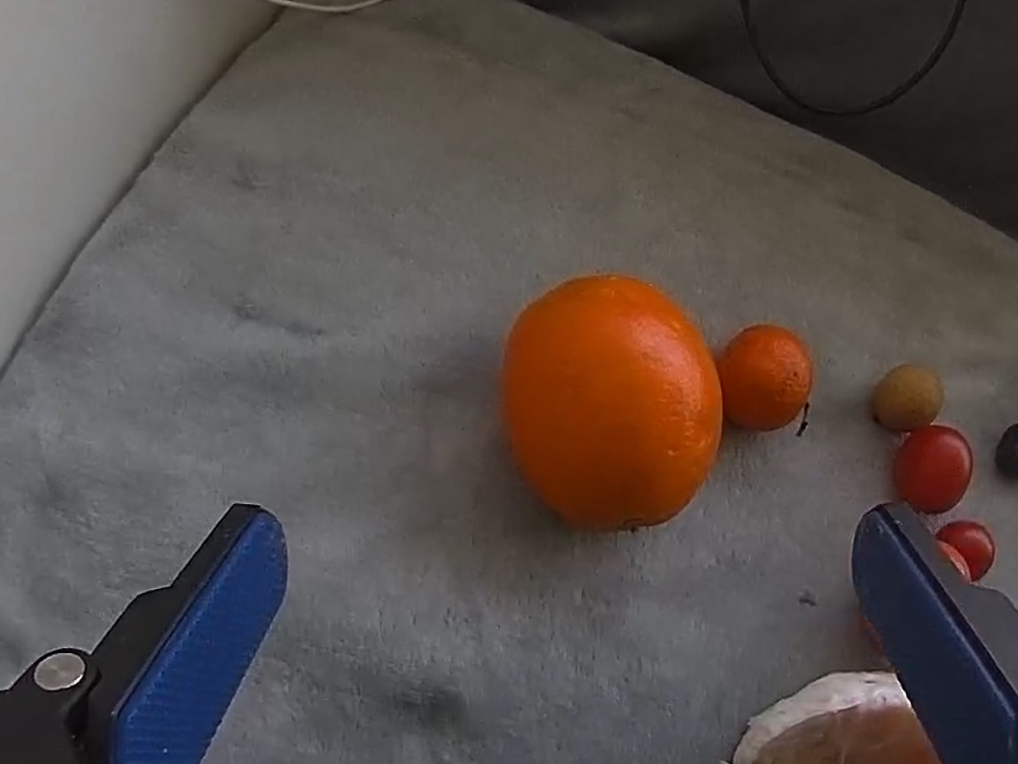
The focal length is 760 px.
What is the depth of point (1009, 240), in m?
0.36
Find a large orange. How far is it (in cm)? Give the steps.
Pixel: (609, 378)
Opposite edges: (599, 276), (624, 526)
Apparent size = sqrt((624 - 599)^2 + (526 - 276)^2) = 251 px
Actual size: about 7.1 cm
Distance from the camera = focal length * actual size / apparent size = 760 * 7.1 / 251 = 21.5 cm
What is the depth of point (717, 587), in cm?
22.8
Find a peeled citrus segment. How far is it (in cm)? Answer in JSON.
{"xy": [848, 723], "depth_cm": 19.1}
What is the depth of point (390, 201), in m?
0.27
